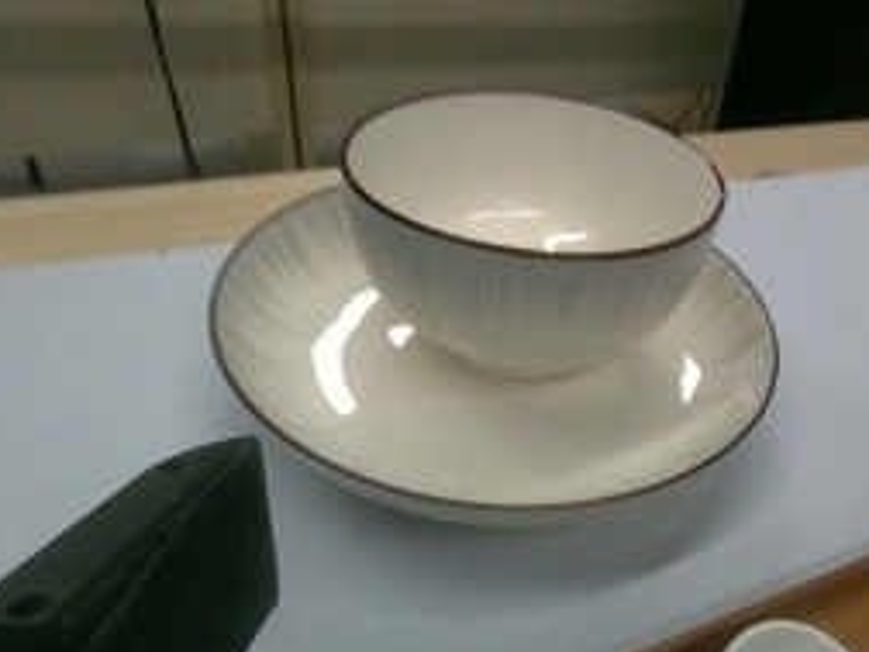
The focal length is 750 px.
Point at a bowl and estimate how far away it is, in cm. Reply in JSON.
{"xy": [536, 205], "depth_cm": 27.4}
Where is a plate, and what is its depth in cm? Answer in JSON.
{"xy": [470, 446], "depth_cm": 22.7}
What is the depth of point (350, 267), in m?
0.281
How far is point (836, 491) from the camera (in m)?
0.243
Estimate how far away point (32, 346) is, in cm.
24.6
